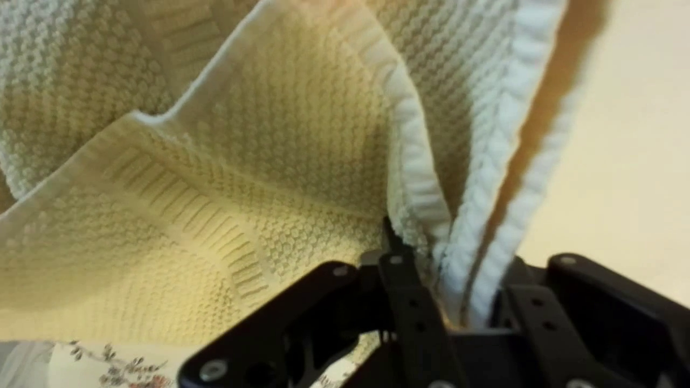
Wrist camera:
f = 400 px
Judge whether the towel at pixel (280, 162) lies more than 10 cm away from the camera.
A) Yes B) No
A
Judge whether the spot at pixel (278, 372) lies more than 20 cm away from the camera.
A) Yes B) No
B
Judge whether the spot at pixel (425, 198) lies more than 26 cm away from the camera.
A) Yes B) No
B
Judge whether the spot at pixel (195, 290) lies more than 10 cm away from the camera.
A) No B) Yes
B
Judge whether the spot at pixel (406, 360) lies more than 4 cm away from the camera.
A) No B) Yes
B
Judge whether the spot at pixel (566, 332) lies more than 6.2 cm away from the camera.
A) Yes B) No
A
